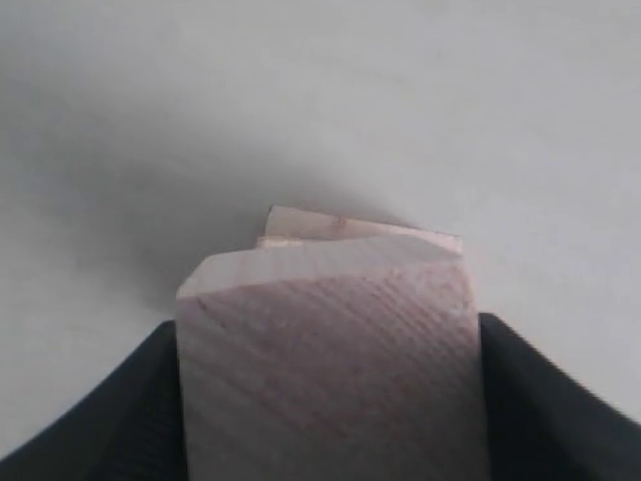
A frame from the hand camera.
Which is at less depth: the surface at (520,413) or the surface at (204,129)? The nearer one is the surface at (520,413).
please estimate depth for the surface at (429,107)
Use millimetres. It's about 329 millimeters away.
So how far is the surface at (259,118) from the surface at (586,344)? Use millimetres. 202 millimeters or so.
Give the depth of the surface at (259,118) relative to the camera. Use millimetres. The surface at (259,118) sits about 332 millimeters away.
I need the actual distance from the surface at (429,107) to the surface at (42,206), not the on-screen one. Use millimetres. About 210 millimeters apart.
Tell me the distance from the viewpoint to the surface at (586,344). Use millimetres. It's 327 millimeters away.
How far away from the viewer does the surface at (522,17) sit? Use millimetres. Approximately 327 millimeters.
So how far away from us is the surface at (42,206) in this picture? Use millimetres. Close to 337 millimeters.
